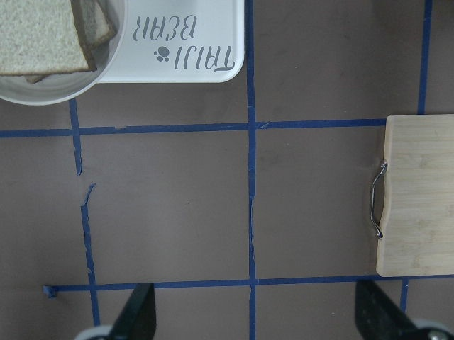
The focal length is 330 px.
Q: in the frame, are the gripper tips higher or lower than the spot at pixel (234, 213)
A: lower
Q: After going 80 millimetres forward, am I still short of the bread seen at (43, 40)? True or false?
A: true
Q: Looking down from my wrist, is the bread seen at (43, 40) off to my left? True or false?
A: true
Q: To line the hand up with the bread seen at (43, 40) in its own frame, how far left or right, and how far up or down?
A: left by 187 millimetres and up by 162 millimetres
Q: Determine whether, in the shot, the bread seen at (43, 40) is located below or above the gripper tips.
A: above
